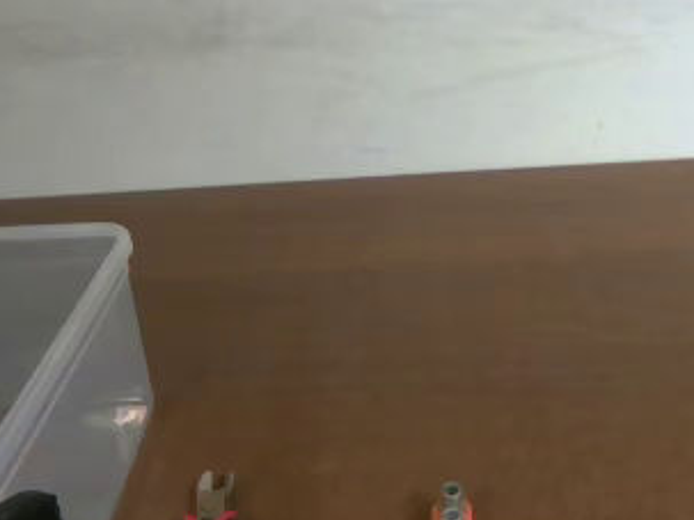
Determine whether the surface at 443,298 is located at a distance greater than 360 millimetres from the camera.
yes
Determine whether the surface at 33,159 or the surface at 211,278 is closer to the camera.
surface at 211,278
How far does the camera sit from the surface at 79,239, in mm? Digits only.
362
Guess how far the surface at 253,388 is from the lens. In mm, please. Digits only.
401
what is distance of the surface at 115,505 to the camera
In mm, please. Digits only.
338
